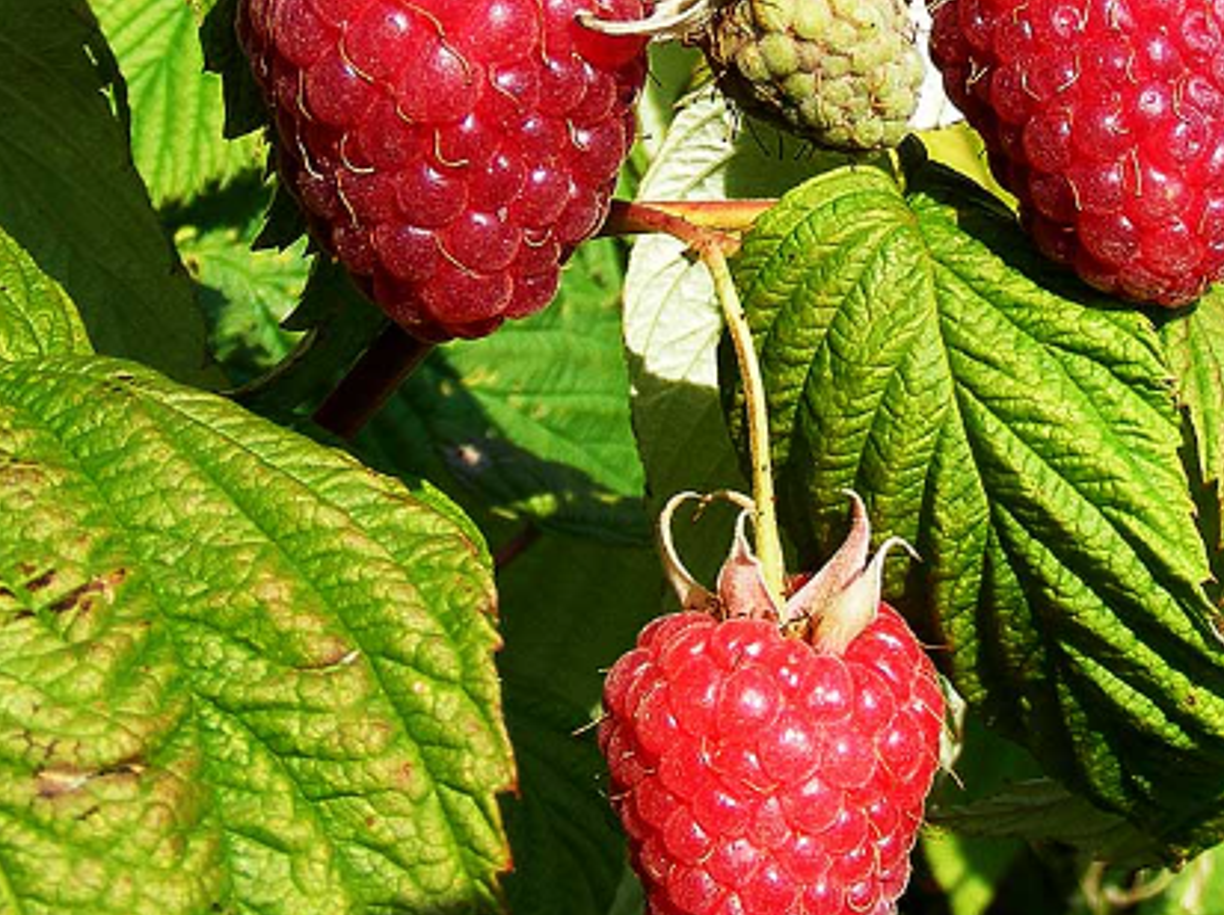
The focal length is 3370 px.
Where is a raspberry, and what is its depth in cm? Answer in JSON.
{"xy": [451, 60], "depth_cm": 16.7}
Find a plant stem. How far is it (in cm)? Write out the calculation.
Location: (754, 424)
Edge pixels: (721, 253), (780, 599)
Size in the image = √((780 - 721)² + (599 - 253)²) = 351 px
Real size ≈ 1.9 cm
Distance from the camera = focal length · real size / size in the image = 3370 · 1.9 / 351 = 18.2 cm
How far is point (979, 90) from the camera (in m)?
0.188
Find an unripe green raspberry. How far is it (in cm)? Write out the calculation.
Location: (822, 48)
Edge pixels: (721, 7), (917, 90)
Size in the image = √((917 - 721)² + (90 - 7)²) = 213 px
Real size ≈ 1.1 cm
Distance from the camera = focal length · real size / size in the image = 3370 · 1.1 / 213 = 17.4 cm
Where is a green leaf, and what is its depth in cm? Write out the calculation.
Location: (1009, 484)
Edge pixels: (813, 182), (1222, 809)
Size in the image = √((1222 - 813)² + (809 - 182)²) = 749 px
Real size ≈ 4.0 cm
Distance from the camera = focal length · real size / size in the image = 3370 · 4.0 / 749 = 18.0 cm
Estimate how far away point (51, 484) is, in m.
0.158
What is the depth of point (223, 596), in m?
0.158
